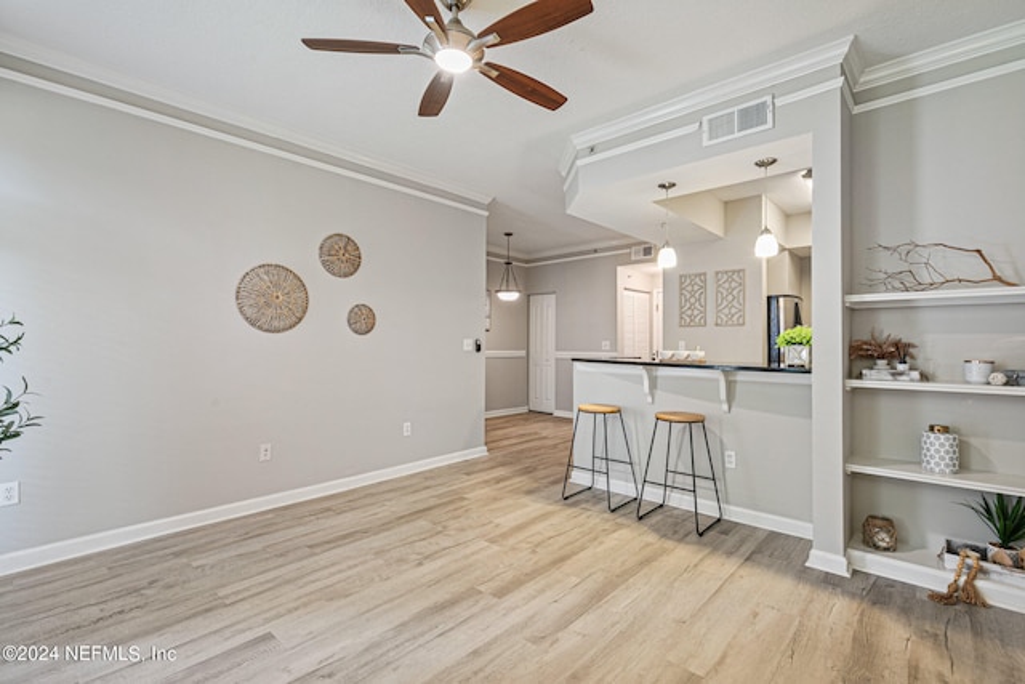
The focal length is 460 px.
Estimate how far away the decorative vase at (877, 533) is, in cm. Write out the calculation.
Edges: (879, 515), (879, 551)
Physical size: about 19.8 cm
Apparent size = 551 - 515 = 36 px
Distance = focal length * physical size / apparent size = 460 * 19.8 / 36 = 253.0 cm
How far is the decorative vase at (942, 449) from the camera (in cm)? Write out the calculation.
Edges: (940, 424), (940, 474)
Physical size: about 26.4 cm
Apparent size = 474 - 424 = 50 px
Distance = focal length * physical size / apparent size = 460 * 26.4 / 50 = 242.9 cm
